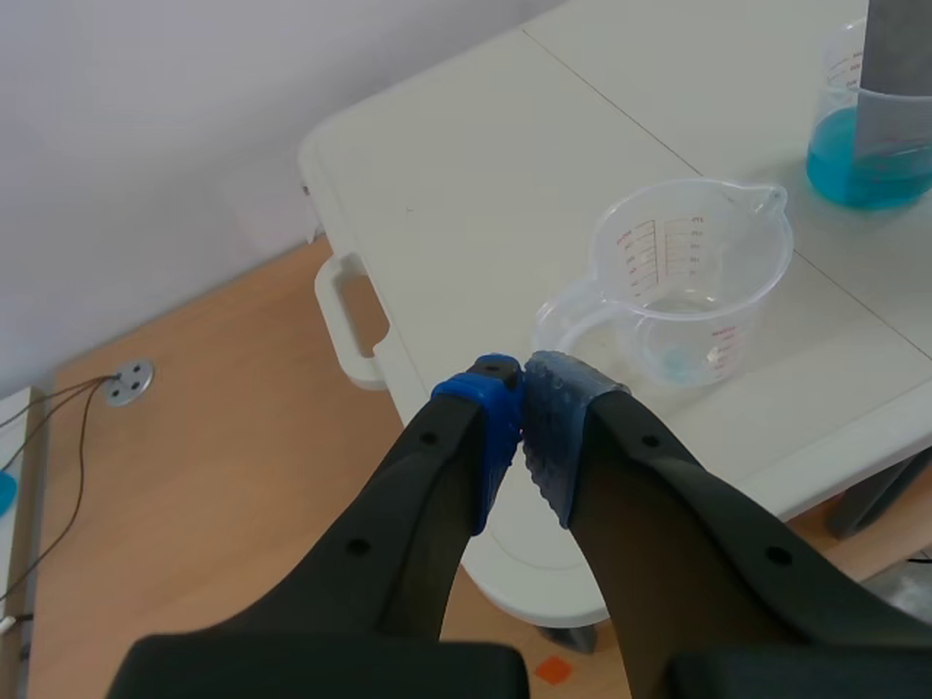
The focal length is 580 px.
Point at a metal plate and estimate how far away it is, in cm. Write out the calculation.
Pixel: (134, 377)
Opposite edges: (107, 403), (149, 361)
Size in the image = sqrt((149 - 107)^2 + (403 - 361)^2) = 59 px
Physical size ≈ 7.4 cm
Distance = focal length * physical size / size in the image = 580 * 7.4 / 59 = 72.7 cm
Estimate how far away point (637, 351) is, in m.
0.319
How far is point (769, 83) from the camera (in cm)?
45.3
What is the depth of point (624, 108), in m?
0.481
